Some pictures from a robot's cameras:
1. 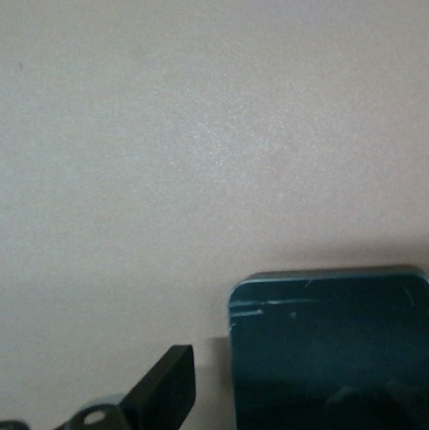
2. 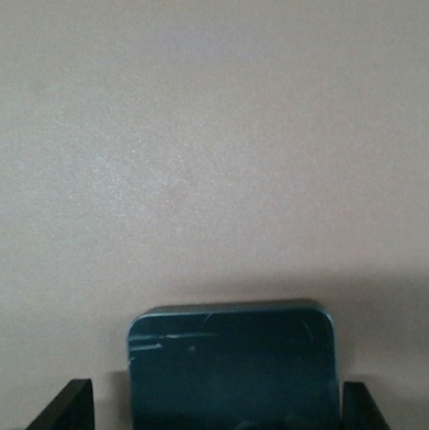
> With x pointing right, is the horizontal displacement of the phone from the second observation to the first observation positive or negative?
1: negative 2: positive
2
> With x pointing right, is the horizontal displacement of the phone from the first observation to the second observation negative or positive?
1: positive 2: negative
2
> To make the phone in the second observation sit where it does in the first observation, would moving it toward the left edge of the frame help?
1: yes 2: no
2
